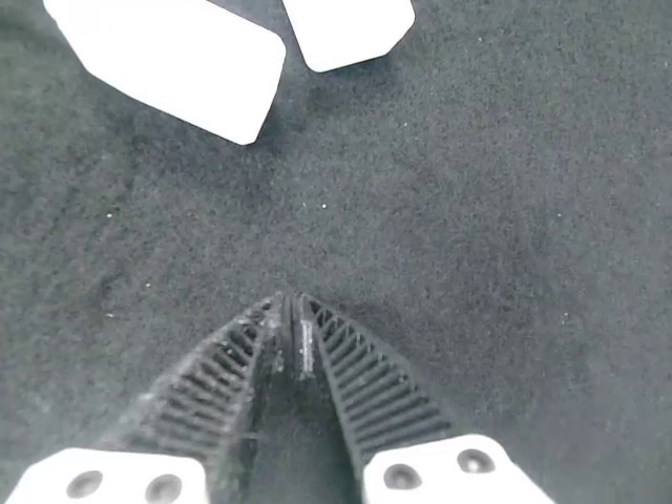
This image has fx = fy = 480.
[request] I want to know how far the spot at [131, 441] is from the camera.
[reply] Roughly 8.1 centimeters.
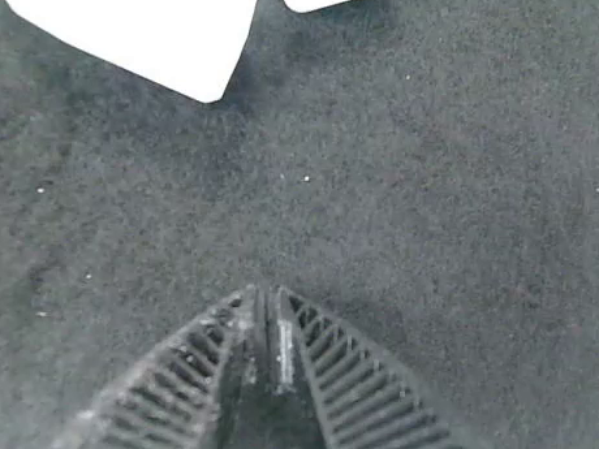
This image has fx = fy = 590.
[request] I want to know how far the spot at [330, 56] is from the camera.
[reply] Roughly 15.0 centimeters.
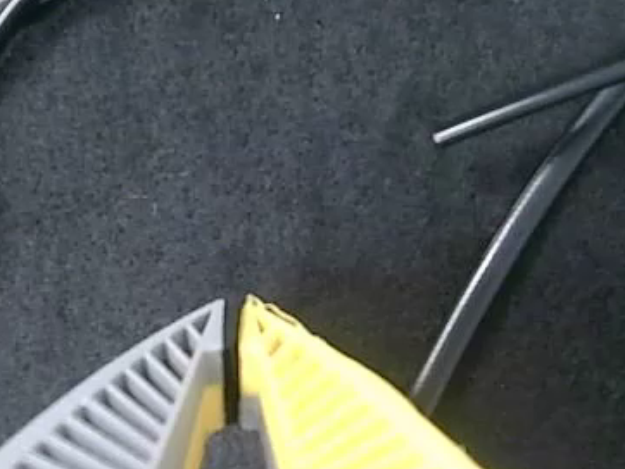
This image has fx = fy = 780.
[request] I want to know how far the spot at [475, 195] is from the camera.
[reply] Roughly 13.1 centimeters.
